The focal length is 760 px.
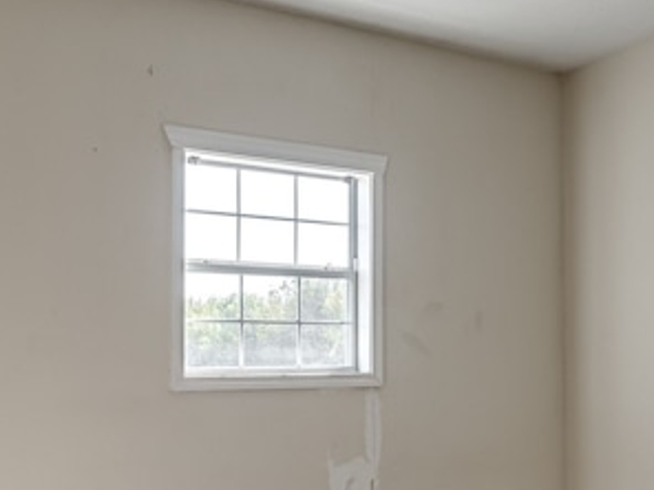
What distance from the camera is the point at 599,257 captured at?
4175 mm

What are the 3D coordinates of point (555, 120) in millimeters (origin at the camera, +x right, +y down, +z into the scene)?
(1202, -645, 4441)

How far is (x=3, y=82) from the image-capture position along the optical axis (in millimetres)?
2740

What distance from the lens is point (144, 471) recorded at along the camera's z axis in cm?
286

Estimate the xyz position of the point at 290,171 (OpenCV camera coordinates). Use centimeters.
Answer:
(-18, -32, 351)

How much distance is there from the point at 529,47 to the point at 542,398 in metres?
1.78

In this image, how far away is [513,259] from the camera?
13.6 ft

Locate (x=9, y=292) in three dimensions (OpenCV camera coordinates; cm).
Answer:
(-116, 17, 264)

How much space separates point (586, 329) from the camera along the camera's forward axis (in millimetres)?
4191

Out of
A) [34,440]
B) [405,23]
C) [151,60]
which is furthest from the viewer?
[405,23]

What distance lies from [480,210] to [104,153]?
199 cm

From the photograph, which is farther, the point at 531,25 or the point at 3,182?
the point at 531,25

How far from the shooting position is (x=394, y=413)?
11.8 ft

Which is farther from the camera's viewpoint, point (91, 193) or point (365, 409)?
point (365, 409)

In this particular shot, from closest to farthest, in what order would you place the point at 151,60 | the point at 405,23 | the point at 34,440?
the point at 34,440
the point at 151,60
the point at 405,23

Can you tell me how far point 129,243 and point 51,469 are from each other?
917 millimetres

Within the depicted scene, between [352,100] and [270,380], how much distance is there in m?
1.36

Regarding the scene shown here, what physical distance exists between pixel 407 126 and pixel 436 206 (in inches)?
16.1

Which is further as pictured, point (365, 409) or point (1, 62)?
point (365, 409)

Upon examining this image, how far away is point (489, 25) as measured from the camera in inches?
150

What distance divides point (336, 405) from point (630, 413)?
154cm

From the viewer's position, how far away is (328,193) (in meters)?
3.64

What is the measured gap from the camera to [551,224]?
434 centimetres
